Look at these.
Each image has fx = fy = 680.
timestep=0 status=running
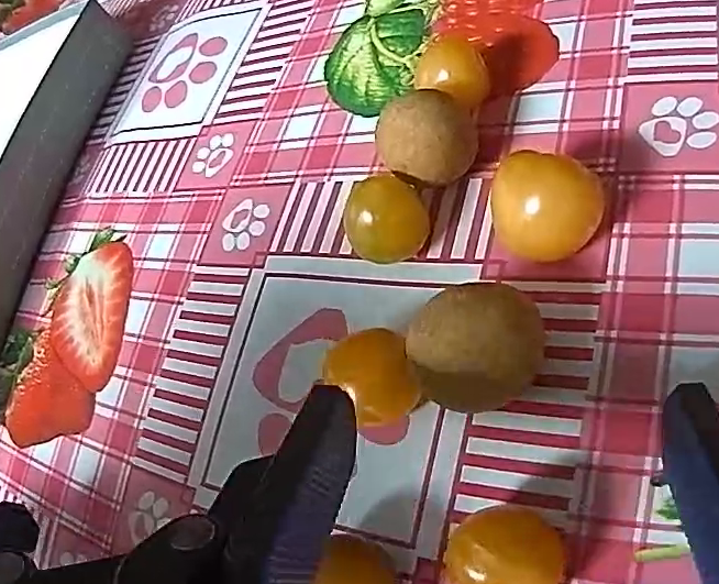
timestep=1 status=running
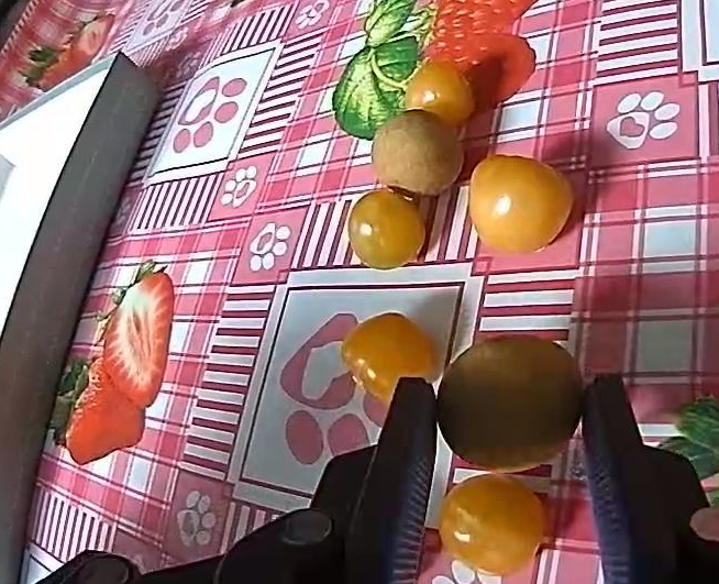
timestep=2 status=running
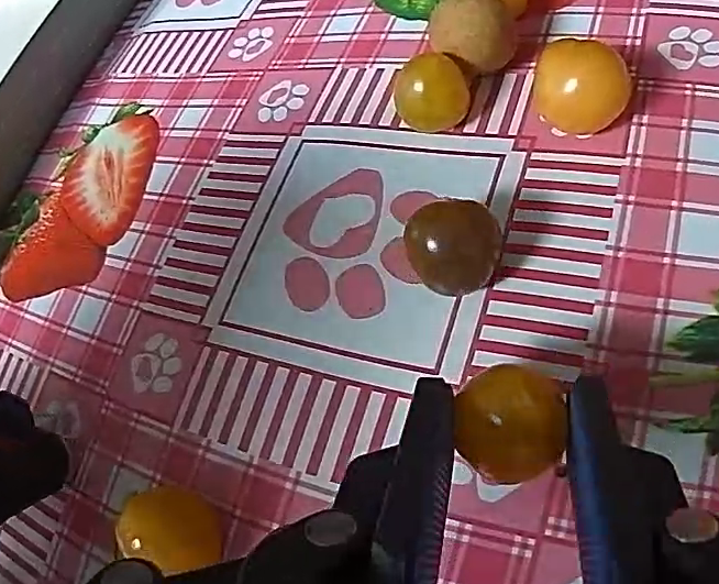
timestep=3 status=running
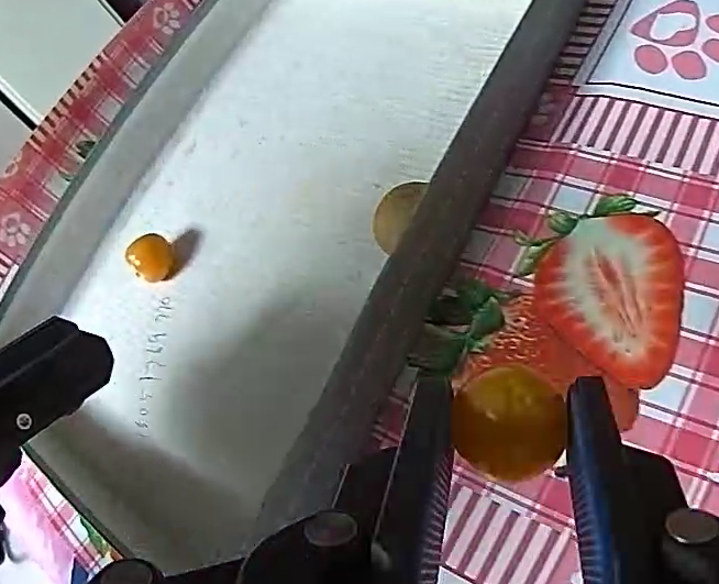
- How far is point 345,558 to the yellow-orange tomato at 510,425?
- ~4.6 cm
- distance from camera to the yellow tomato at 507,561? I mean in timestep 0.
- ~11.0 cm
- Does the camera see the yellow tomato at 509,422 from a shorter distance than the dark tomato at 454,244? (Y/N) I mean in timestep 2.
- Y
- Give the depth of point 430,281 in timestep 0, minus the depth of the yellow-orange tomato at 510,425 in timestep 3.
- 5.3 cm
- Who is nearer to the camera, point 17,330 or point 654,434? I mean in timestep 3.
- Point 654,434
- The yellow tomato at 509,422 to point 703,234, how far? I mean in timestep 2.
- ~7.0 cm
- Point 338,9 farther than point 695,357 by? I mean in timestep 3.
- ~16.9 cm
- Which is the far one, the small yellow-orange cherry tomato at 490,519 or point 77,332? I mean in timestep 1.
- Point 77,332
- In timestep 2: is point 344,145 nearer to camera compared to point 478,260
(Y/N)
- N
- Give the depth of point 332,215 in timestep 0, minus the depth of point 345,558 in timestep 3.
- 11.4 cm
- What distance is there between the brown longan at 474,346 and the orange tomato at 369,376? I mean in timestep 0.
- ~2.7 cm
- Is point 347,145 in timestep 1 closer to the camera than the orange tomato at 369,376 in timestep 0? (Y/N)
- N
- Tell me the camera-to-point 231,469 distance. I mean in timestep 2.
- ~16.0 cm
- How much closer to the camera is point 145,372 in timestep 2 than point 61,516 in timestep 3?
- 8.4 cm
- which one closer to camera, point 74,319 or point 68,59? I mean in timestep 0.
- Point 74,319
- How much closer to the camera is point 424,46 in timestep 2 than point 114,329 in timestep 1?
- 7.1 cm
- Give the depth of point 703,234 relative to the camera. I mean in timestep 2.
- ~14.0 cm
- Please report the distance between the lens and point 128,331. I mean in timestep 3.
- ~29.7 cm
